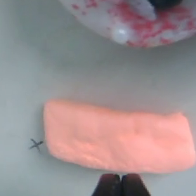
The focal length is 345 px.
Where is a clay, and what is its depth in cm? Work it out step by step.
Location: (118, 142)
Edge pixels: (44, 131), (195, 147)
Size in the image = sqrt((195 - 44)**2 + (147 - 131)**2) = 152 px
Physical size ~ 7.5 cm
Depth = focal length * physical size / size in the image = 345 * 7.5 / 152 = 17.0 cm
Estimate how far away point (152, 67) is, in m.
0.160
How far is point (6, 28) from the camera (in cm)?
16.5
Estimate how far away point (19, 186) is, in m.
0.213
